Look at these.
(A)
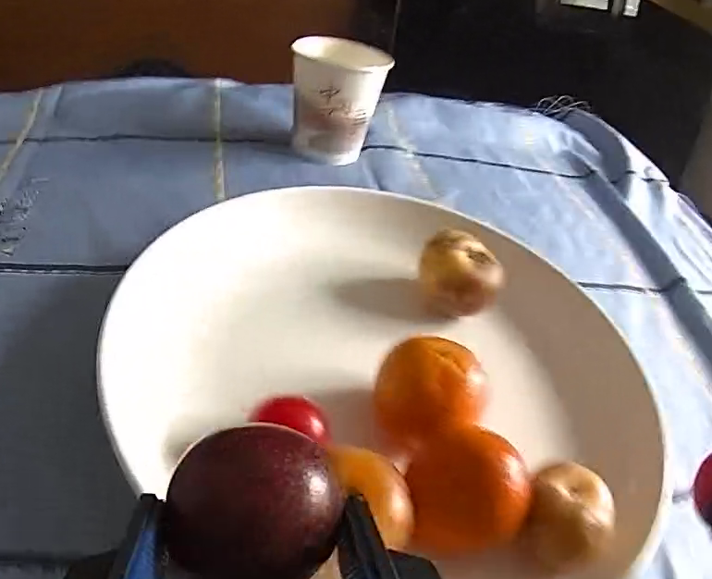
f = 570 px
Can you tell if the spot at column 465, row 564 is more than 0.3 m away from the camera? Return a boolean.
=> False
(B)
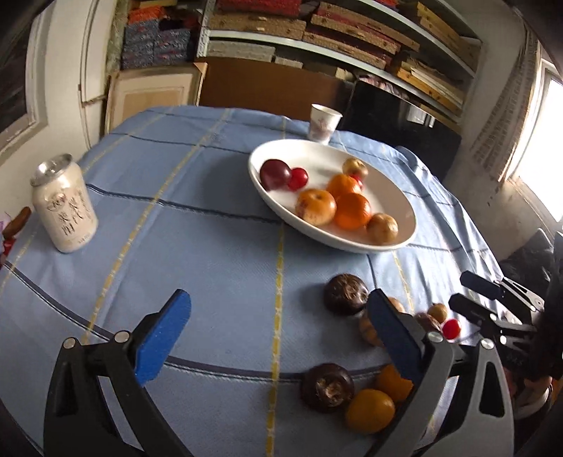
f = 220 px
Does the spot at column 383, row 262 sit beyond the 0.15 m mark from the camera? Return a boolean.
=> True
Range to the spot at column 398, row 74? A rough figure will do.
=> 0.91 m.
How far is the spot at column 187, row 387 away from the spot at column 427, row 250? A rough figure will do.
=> 0.36 m.
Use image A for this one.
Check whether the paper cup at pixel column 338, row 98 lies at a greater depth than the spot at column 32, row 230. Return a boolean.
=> True
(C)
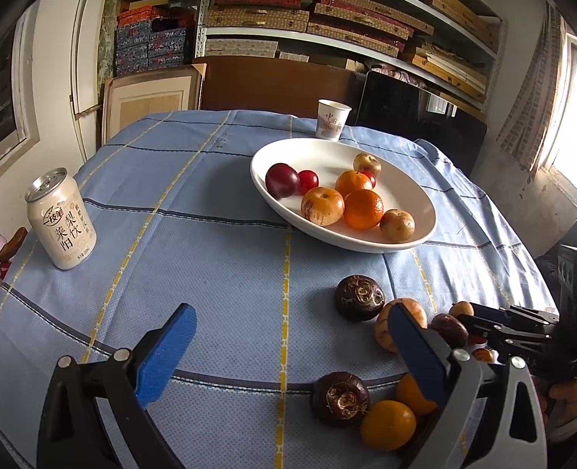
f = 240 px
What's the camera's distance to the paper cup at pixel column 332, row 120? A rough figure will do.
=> 0.45 m.
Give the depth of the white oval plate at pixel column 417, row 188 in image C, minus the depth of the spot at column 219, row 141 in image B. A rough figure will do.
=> -0.05 m.
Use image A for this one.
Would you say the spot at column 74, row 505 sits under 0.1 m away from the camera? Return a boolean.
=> False
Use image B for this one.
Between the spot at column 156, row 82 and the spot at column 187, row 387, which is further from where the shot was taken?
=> The spot at column 156, row 82.
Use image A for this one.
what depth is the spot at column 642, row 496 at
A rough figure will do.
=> 0.21 m.
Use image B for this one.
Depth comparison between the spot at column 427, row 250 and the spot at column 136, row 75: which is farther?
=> The spot at column 136, row 75.
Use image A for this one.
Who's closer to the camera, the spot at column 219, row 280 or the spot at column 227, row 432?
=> The spot at column 227, row 432.
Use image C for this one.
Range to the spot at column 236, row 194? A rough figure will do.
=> 0.29 m.
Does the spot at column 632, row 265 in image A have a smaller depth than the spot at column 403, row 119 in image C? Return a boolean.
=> True
